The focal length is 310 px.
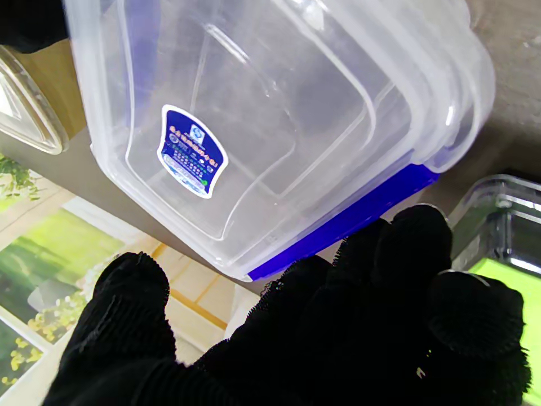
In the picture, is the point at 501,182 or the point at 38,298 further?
the point at 38,298

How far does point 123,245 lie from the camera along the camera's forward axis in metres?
0.504

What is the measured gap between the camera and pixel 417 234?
0.104 meters

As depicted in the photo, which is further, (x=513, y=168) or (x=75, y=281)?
(x=75, y=281)

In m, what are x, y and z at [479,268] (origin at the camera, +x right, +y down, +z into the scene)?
(0.095, 0.030, 0.138)

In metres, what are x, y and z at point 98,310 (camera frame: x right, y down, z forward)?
(-0.051, 0.032, 0.089)

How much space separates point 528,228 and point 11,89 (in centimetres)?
35.4

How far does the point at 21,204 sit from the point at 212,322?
41.3 centimetres

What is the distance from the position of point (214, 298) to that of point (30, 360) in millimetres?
241

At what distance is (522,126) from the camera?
5.55 inches

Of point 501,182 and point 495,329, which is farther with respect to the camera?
point 501,182

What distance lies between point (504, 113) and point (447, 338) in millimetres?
115

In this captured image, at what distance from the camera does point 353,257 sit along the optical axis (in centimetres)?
12.7

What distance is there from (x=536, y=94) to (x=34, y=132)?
367 millimetres

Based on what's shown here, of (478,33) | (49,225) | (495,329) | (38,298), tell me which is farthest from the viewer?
(49,225)

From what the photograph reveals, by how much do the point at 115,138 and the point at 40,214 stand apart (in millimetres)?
469

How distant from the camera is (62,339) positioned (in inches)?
15.51

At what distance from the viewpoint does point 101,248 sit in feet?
1.624

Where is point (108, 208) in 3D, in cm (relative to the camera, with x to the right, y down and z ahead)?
(-27.8, 1.0, 52.9)

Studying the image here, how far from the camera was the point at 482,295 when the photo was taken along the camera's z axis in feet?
0.263

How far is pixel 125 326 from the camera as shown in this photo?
8.6cm

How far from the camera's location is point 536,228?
0.132 m

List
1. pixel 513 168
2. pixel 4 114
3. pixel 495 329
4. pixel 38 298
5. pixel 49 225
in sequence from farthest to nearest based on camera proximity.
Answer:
pixel 49 225 > pixel 38 298 > pixel 4 114 > pixel 513 168 > pixel 495 329
